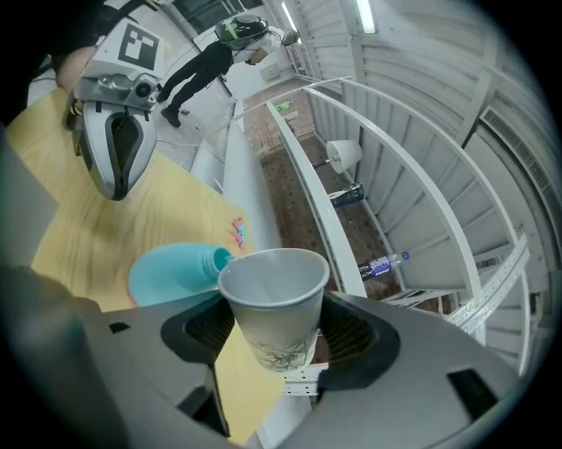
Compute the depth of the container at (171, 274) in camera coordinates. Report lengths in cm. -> 8.8 centimetres
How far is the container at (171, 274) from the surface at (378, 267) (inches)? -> 21.6 inches
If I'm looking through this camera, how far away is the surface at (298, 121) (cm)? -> 182.1 centimetres
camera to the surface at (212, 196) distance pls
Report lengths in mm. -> 337 millimetres
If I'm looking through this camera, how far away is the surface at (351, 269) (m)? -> 0.332 metres
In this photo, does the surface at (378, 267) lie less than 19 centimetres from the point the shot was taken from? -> Nope
